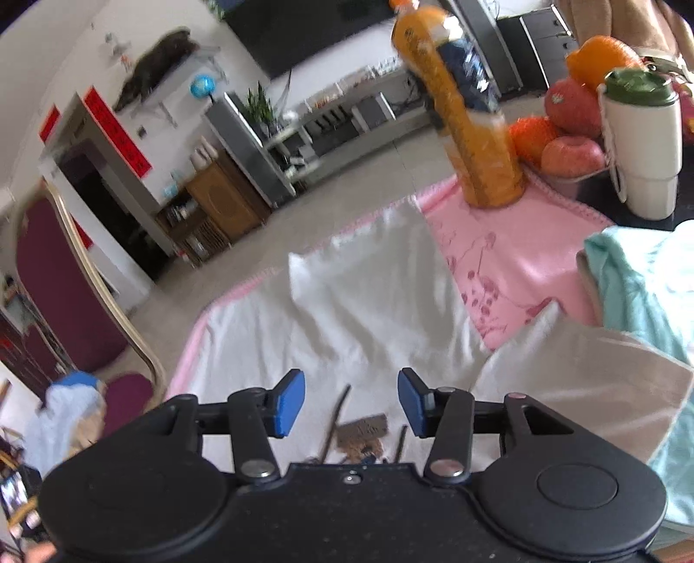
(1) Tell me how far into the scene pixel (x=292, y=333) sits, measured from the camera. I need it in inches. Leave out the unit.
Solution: 15.8
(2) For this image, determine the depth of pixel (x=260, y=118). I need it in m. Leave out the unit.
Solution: 1.929
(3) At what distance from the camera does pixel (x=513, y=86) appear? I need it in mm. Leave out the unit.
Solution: 1668
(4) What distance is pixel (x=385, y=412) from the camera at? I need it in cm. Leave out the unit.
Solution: 25.3
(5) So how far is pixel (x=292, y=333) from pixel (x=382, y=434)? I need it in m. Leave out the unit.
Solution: 0.200
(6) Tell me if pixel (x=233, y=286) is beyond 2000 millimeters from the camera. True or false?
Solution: False.
